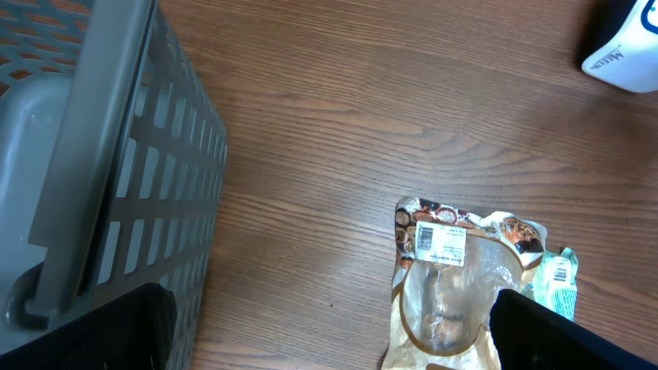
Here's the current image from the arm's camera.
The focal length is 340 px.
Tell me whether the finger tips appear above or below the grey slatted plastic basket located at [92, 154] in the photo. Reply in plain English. In the photo, the finger tips are below the grey slatted plastic basket located at [92, 154].
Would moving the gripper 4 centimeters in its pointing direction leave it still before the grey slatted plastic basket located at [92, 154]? nope
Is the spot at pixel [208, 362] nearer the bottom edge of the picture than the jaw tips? Yep.
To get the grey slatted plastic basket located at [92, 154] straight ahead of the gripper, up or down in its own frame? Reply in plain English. In the gripper's own frame, the vertical direction toward the grey slatted plastic basket located at [92, 154] is up.
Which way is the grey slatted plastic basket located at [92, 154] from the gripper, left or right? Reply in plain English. The grey slatted plastic basket located at [92, 154] is positioned to the gripper's left.
